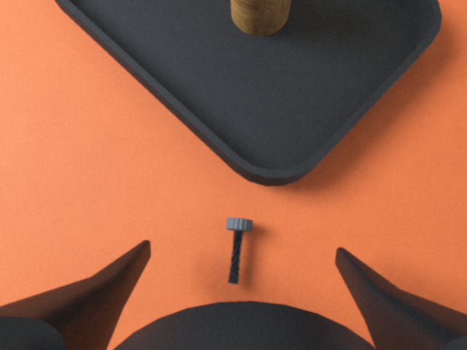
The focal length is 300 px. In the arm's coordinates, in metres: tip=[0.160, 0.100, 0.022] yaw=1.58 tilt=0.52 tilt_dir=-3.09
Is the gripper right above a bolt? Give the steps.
Bolt: pixel (238, 229)
Going straight down, the gripper lands at: (242, 252)
Offset right in the image ≈ -0.003 m
Offset up in the image ≈ 0.011 m
Image right, in the arm's axes = (cos(yaw), sin(yaw)) = (cos(1.58), sin(1.58)) = (-0.009, 1.000)
Image up, in the arm's axes = (-sin(yaw), cos(yaw)) = (-1.000, -0.009)
Move = offset right * image right + offset up * image up = -0.003 * (-0.009, 1.000) + 0.011 * (-1.000, -0.009) = (-0.011, -0.003) m
Goal = tip + move = (0.160, 0.100) + (-0.011, -0.003) = (0.149, 0.097) m
Distance to move = sqrt((-0.011)^2 + (-0.003)^2) = 0.011 m
Lined up (within 0.02 m)? 0.011 < 0.02, so yes
